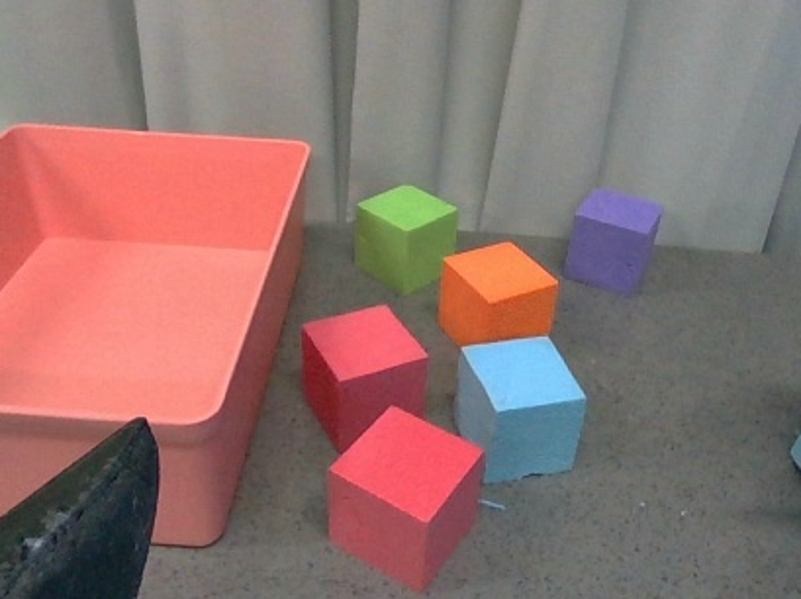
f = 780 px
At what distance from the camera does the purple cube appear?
24.8 inches.
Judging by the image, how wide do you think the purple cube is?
2.5 inches.
